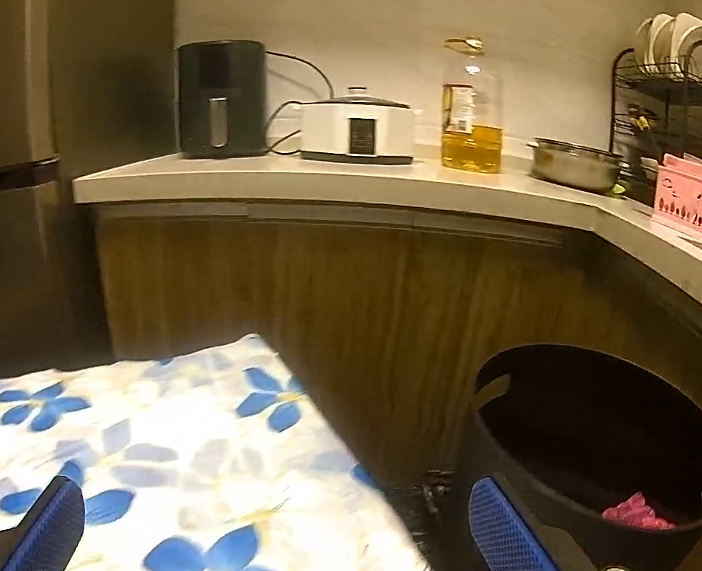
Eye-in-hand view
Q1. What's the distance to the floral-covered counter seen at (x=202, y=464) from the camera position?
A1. 331 millimeters

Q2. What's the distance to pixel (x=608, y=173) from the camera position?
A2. 1069 millimeters

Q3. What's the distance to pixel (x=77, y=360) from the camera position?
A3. 812 millimeters

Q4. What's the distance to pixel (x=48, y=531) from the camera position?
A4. 73 millimeters

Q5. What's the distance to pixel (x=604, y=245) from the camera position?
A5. 774 millimeters

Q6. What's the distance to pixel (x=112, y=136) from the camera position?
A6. 914 millimeters

